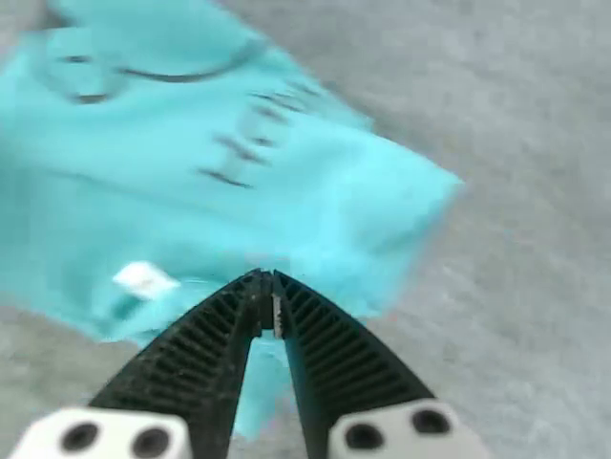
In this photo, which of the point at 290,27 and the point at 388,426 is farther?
the point at 290,27

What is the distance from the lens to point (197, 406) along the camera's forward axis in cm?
8.3

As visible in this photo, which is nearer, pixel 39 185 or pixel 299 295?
pixel 299 295

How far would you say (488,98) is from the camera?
19.8 centimetres

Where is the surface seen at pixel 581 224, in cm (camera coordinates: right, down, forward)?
(14.5, 0.0, 22.4)

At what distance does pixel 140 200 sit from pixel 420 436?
155mm

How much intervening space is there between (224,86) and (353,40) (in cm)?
5.8

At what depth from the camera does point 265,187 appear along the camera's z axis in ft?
0.64

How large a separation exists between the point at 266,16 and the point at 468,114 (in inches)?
3.90

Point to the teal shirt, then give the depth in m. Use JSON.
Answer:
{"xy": [211, 183], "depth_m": 0.193}

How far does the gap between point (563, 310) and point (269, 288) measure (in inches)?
7.66

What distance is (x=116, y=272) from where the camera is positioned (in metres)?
0.20

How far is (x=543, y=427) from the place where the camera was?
0.26 metres

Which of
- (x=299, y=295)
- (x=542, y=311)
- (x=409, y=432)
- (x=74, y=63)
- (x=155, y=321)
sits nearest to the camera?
(x=409, y=432)

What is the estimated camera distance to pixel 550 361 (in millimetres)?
249

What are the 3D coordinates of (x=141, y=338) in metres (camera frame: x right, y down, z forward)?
(-0.077, 0.056, 0.211)

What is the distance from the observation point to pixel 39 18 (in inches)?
6.66

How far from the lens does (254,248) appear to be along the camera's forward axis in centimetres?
20.0
